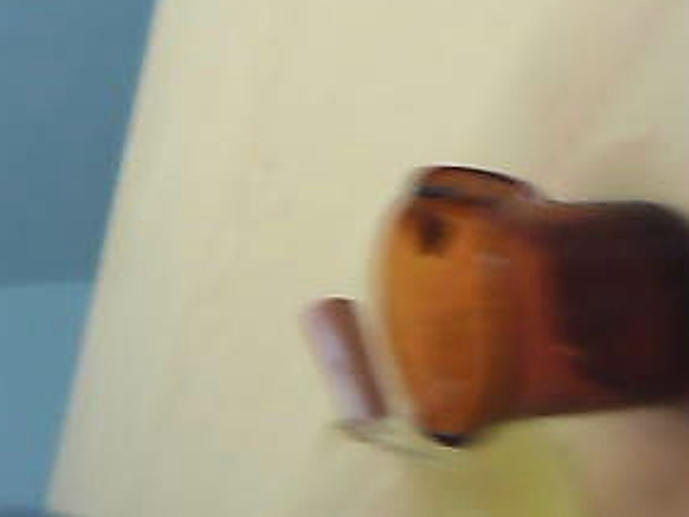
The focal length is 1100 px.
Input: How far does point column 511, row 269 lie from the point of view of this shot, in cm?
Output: 24.1cm.
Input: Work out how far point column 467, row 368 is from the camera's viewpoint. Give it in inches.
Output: 9.9in.
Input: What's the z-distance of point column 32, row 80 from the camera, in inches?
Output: 82.7in.
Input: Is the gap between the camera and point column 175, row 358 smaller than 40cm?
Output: No.
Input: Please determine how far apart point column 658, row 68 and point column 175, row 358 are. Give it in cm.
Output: 46.8cm.
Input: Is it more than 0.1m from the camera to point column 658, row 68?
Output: Yes.
